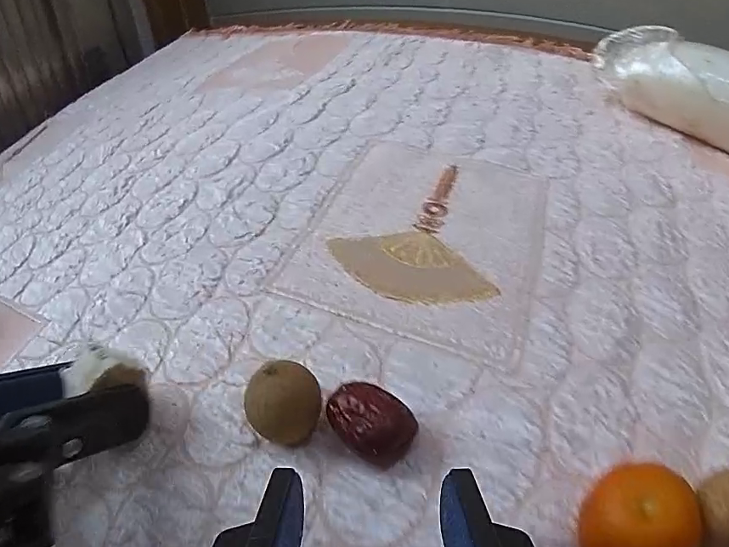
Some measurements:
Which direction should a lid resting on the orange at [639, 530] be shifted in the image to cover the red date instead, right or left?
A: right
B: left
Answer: B
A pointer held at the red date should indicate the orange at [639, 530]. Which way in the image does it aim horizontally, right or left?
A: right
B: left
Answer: A
